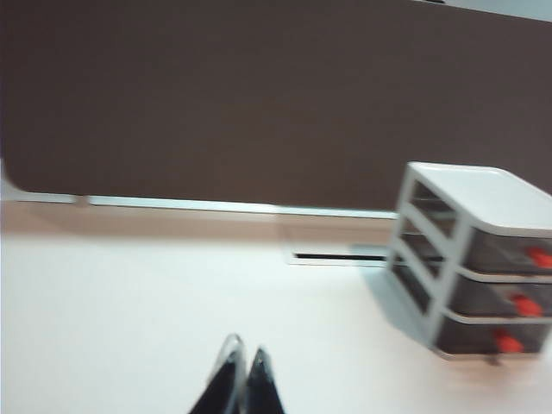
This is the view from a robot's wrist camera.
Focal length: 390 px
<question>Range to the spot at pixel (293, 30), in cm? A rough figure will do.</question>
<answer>Roughly 52 cm from the viewpoint.</answer>
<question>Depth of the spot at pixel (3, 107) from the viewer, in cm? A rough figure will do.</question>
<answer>Roughly 52 cm from the viewpoint.</answer>
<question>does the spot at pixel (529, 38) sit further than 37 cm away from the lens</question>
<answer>yes</answer>
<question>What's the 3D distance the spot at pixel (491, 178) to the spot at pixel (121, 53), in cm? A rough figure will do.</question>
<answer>Best guess: 49 cm.</answer>
